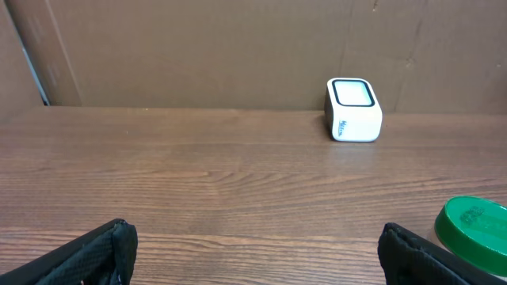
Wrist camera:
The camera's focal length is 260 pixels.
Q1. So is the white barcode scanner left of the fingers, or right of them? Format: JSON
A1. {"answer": "right"}

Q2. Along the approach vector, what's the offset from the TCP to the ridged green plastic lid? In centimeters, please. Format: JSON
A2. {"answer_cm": 9.2}

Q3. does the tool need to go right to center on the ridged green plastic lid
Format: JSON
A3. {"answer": true}

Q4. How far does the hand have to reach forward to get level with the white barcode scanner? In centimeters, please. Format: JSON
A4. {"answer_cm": 38.1}

